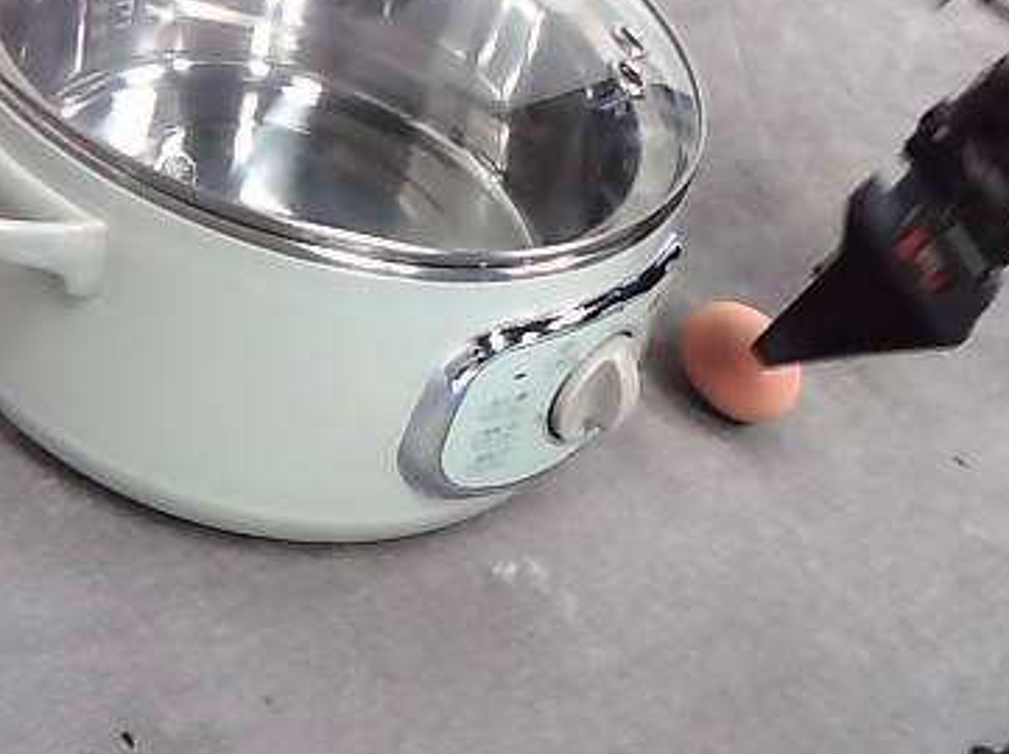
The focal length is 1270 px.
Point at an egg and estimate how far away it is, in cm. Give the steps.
Location: (736, 364)
Edges: (701, 309), (773, 419)
Size in the image = √((773 - 701)² + (419 - 309)²) = 131 px
Real size ≈ 5.6 cm
Depth = focal length × real size / size in the image = 1270 × 5.6 / 131 = 54.3 cm
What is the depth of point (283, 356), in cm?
34.5
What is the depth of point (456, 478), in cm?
39.2
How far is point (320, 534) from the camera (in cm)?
41.1
